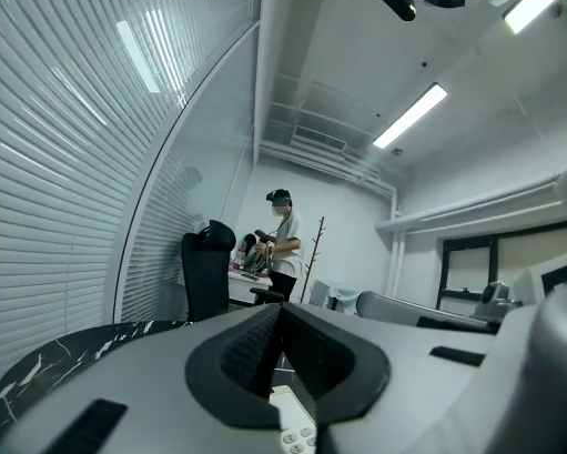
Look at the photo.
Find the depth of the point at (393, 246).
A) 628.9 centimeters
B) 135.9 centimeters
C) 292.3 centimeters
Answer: C)
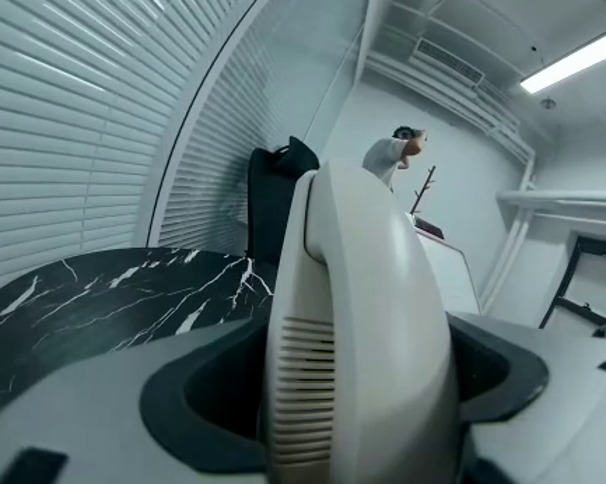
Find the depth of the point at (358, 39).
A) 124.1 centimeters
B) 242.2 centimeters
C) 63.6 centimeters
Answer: A)
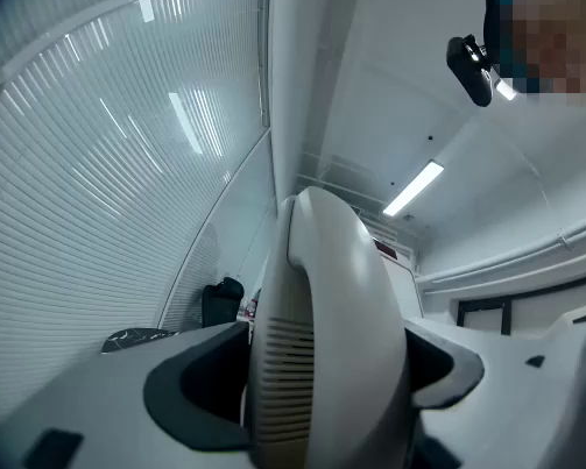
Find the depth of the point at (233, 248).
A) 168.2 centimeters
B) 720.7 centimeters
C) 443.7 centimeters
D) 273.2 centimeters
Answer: A)
